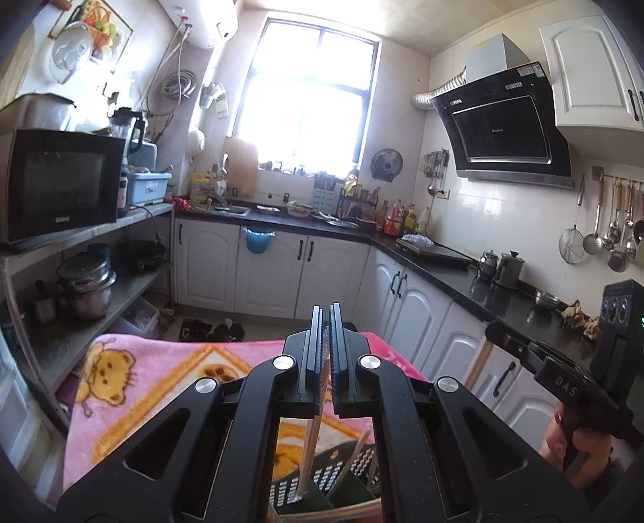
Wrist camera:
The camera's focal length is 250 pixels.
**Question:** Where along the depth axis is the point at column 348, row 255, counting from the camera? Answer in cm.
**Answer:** The depth is 157.6 cm.

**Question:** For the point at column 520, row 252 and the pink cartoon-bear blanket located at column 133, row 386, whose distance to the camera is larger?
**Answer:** The point at column 520, row 252 is deeper.

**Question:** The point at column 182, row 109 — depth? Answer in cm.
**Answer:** Estimated at 130.4 cm.

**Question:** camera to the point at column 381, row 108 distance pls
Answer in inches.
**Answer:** Somewhere near 74.0 in.

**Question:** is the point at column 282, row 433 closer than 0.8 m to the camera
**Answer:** yes

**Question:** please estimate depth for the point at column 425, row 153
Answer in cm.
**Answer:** It's about 193.7 cm away.

